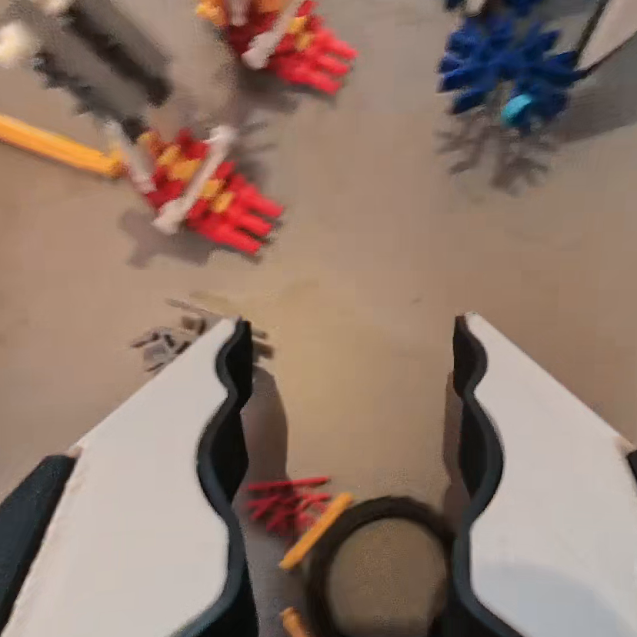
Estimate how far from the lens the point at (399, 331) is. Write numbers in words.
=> one hundred eighty-three millimetres
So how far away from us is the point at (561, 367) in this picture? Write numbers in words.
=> one hundred seventy-eight millimetres
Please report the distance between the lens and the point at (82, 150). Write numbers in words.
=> one hundred ninety-six millimetres
